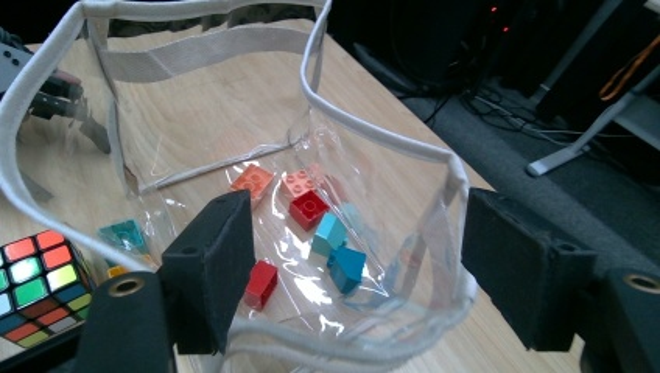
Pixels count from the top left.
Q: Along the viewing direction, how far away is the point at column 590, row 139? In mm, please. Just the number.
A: 1618
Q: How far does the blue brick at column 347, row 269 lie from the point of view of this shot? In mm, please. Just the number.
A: 319
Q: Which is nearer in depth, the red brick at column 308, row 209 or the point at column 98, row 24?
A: point at column 98, row 24
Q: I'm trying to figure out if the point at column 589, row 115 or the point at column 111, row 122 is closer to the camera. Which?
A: point at column 111, row 122
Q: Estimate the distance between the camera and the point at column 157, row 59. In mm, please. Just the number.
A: 242
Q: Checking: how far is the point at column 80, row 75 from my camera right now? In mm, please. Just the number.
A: 357
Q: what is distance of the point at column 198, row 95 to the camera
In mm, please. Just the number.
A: 476
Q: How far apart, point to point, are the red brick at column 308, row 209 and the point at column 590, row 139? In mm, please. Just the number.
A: 1802
